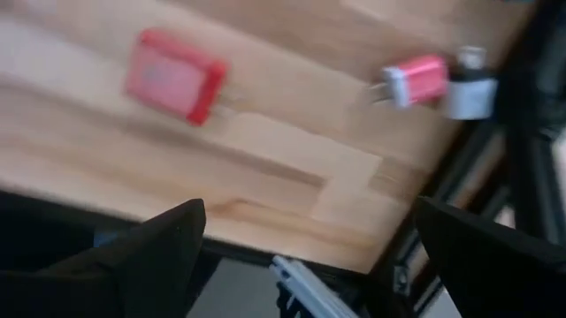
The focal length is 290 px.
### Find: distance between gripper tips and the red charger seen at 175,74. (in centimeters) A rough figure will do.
The Euclidean distance from the gripper fingertips to the red charger seen at 175,74 is 14 cm.

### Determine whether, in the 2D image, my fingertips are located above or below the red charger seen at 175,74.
The fingertips appear below the red charger seen at 175,74 in the 2D image.

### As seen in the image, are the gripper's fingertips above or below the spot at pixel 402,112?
The gripper's fingertips appear below the spot at pixel 402,112 in the image.

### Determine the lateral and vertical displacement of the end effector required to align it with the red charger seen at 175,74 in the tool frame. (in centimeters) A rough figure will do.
The sideways and vertical offset from the gripper's axis to the red charger seen at 175,74 is 8 cm left and 4 cm up.

